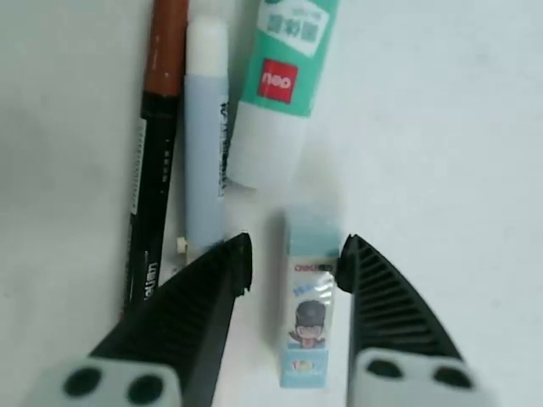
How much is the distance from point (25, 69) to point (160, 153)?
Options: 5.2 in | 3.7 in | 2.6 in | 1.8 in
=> 1.8 in
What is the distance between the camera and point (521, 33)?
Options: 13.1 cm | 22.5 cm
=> 13.1 cm
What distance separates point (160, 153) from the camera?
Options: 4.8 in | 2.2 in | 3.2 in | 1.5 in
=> 4.8 in
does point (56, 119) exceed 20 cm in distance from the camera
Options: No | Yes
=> No
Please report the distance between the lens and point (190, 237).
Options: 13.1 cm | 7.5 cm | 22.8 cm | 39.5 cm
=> 13.1 cm
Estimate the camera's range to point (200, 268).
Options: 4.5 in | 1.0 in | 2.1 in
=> 4.5 in
